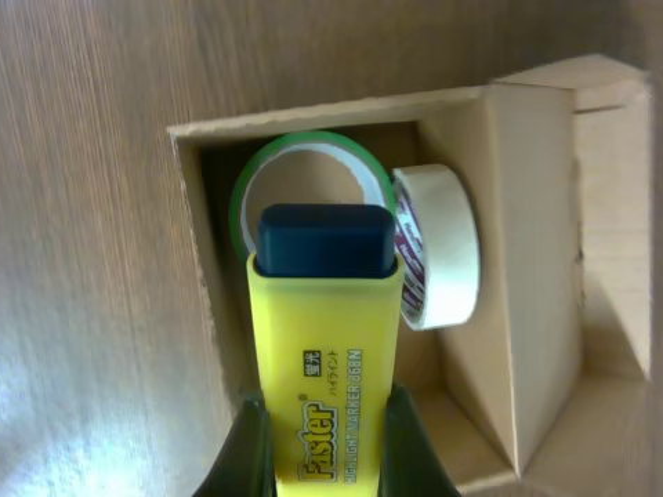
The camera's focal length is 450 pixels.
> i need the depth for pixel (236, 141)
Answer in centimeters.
26.0
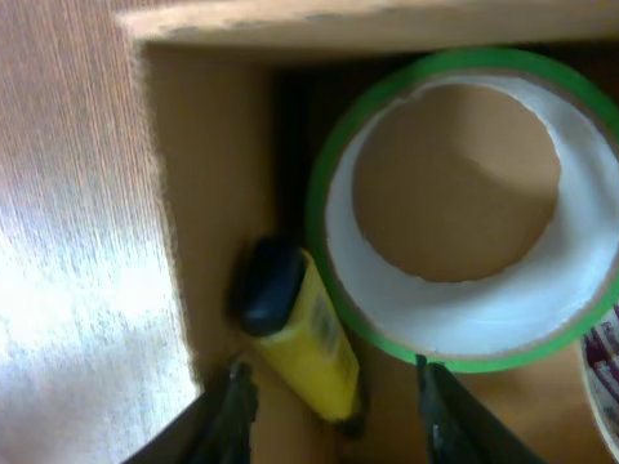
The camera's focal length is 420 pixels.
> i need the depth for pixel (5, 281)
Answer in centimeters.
22.5
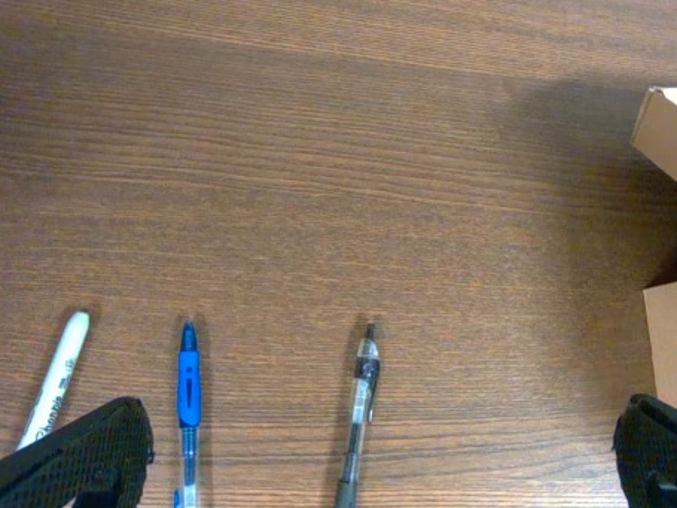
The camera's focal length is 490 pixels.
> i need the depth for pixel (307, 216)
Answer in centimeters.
31.2
